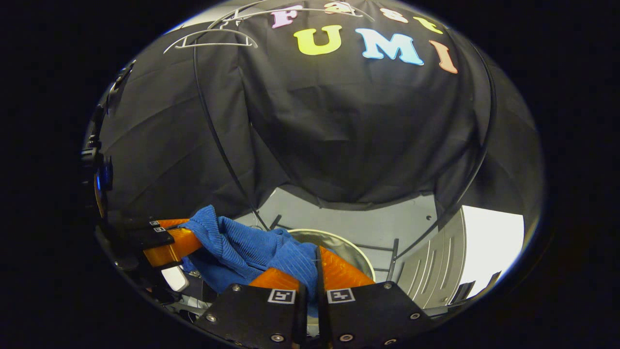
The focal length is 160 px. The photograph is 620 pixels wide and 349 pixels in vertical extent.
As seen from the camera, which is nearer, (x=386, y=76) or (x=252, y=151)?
(x=386, y=76)

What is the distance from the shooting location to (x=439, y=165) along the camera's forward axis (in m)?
0.75

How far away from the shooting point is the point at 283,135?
0.84m

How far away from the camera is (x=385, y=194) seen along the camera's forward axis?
37.74 inches

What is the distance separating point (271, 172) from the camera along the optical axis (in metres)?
1.05

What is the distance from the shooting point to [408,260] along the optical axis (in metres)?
0.58

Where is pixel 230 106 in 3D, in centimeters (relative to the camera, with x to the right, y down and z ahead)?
(-49.5, -49.4, 75.9)

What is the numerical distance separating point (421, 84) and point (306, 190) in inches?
40.09

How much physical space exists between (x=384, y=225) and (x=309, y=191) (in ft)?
1.93

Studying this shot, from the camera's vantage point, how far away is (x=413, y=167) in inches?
31.37

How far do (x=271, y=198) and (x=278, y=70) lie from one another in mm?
993

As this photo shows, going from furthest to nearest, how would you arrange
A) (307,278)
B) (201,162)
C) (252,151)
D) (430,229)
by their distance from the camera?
(252,151)
(201,162)
(430,229)
(307,278)

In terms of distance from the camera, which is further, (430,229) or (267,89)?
(267,89)

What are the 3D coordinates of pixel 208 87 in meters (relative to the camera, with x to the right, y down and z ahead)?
(-0.594, -0.589, 0.590)

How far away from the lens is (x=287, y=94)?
0.71 m

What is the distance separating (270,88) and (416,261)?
3.996ft

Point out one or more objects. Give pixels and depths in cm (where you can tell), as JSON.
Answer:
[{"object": "hamper", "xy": [339, 242], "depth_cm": 44.9}, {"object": "blue cloth", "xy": [242, 247]}]

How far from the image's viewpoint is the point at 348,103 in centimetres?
63.9
